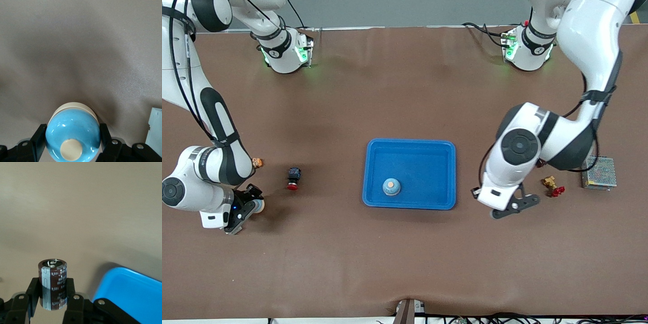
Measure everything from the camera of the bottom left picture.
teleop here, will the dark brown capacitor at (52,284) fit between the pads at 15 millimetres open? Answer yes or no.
No

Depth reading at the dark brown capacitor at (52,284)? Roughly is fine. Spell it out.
One hundred thirty-seven millimetres

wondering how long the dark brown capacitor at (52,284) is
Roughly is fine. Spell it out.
Fifty-one millimetres

